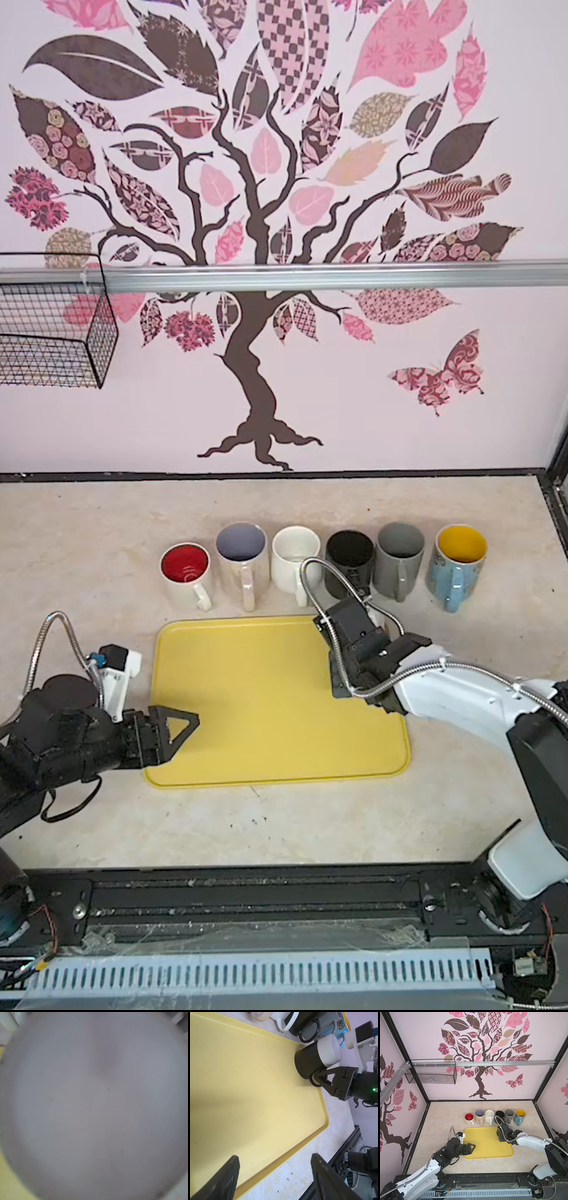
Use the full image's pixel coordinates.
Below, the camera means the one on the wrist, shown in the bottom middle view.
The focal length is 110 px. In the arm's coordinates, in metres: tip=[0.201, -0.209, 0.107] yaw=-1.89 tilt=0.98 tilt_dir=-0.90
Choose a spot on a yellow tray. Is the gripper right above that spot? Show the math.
Yellow tray: at (236, 1093)
Going straight down, the gripper lands at: (235, 1151)
Gap right in the picture: about -0.008 m
Gap up in the picture: about 0.089 m
Picture right, in the arm's axes = (cos(yaw), sin(yaw)) = (cos(-1.89), sin(-1.89)) = (-0.314, -0.949)
Picture up, in the arm's axes = (-sin(yaw), cos(yaw)) = (0.949, -0.314)
Move = gap right * picture right + gap up * picture up = -0.008 * (-0.314, -0.949) + 0.089 * (0.949, -0.314) = (0.087, -0.020) m
Goal = tip + move = (0.201, -0.209) + (0.087, -0.020) = (0.288, -0.229) m
Length of the move = sqrt(0.087^2 + (-0.020)^2) = 0.089 m
Lined up (within 0.02 m)? 0.089 >= 0.02, so no
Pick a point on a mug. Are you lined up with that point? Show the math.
Mug: at (316, 1059)
Going straight down, the gripper lands at: (235, 1151)
Gap right in the picture: about 0.167 m
Gap up in the picture: about 0.199 m
Picture right, in the arm's axes = (cos(yaw), sin(yaw)) = (cos(-1.89), sin(-1.89)) = (-0.314, -0.949)
Picture up, in the arm's axes = (-sin(yaw), cos(yaw)) = (0.949, -0.314)
Move = gap right * picture right + gap up * picture up = 0.167 * (-0.314, -0.949) + 0.199 * (0.949, -0.314) = (0.136, -0.221) m
Goal = tip + move = (0.201, -0.209) + (0.136, -0.221) = (0.337, -0.430) m
Length of the move = sqrt(0.136^2 + (-0.221)^2) = 0.259 m
Lined up (within 0.02 m)? 0.259 >= 0.02, so no
